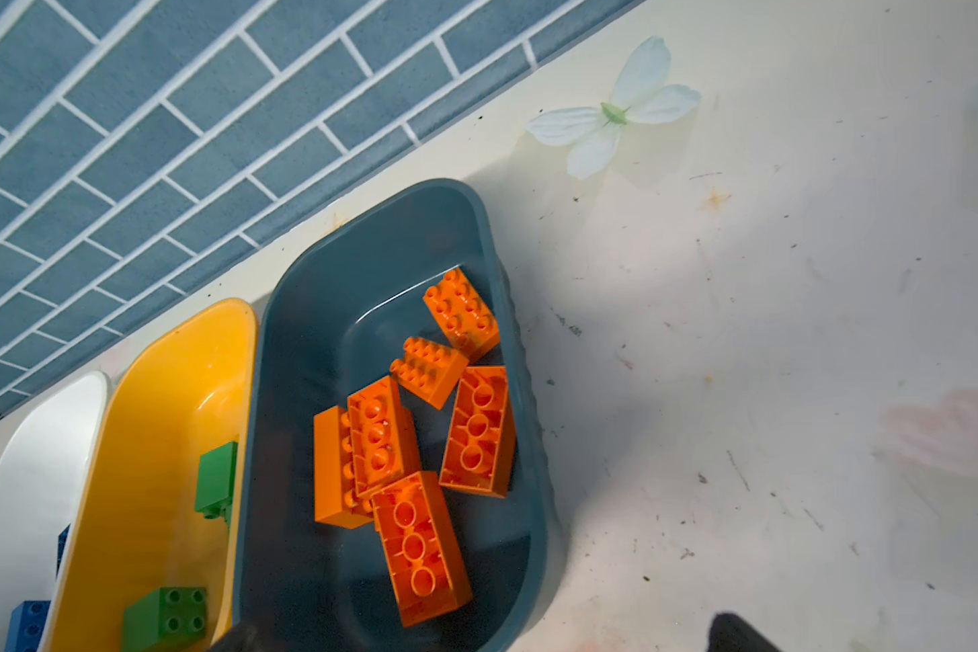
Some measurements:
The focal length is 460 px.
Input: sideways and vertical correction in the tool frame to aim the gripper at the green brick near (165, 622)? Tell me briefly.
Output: Shift 0.197 m left and 0.171 m down.
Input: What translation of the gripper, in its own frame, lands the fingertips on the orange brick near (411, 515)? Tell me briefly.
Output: Go 0.033 m left, 0.081 m down and 0.124 m forward.
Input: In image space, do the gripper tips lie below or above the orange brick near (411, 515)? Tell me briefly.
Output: In the picture, the gripper tips are below the orange brick near (411, 515).
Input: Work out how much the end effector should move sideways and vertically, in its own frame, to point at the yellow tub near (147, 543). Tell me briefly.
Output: The gripper should go 0.246 m left and 0.168 m down.
